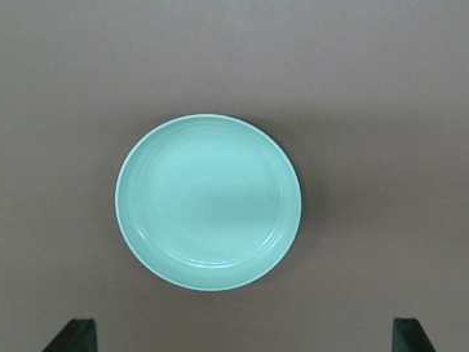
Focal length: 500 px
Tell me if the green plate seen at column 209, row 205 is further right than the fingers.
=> No.
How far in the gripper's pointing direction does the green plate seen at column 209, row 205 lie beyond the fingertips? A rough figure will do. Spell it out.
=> Thirty-nine centimetres.
